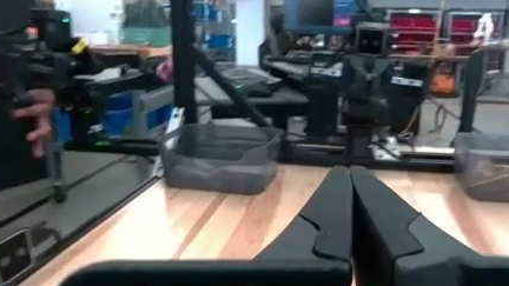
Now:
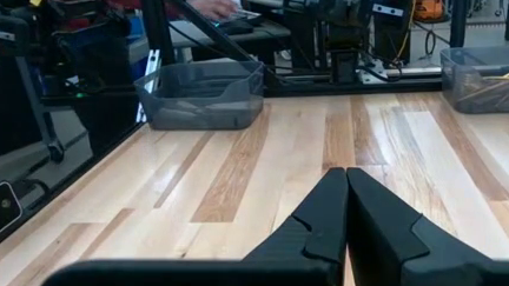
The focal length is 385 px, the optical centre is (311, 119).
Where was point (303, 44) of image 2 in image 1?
[319, 113]
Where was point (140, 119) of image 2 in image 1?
[156, 173]
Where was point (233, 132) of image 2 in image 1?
[246, 196]
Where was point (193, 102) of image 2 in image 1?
[210, 163]
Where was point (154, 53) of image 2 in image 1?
[178, 111]
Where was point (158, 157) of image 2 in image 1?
[170, 215]
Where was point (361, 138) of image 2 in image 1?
hidden
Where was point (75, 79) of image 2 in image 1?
[98, 127]
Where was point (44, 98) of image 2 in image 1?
[66, 143]
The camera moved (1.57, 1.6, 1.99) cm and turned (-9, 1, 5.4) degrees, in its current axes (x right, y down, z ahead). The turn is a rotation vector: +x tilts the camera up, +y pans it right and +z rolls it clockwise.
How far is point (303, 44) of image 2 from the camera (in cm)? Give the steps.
Same point in image 1: (319, 113)
Lens distortion: small
Corrected for the turn = (319, 113) rotated by (9, -1, -5.4) degrees = (309, 52)
Shift in y = 52 - 44 = 8 px, too small to triangulate
Depth ≈ 112.5 cm
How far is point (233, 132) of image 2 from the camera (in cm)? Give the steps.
Same point in image 1: (246, 196)
Lens distortion: small
Corrected for the turn = (246, 196) rotated by (9, -1, -5.4) degrees = (245, 141)
Shift in x = 245 - 233 = 12 px
Pixels from centre = 245 - 311 = -66 px
Depth = (focal length · move right - pixels from centre · move ahead) / shift = (385 · 1.57 - (-66) · 1.99) / 12 = (604.45 - (-131.34)) / 12 = 735.79 / 12 = 61.3 cm
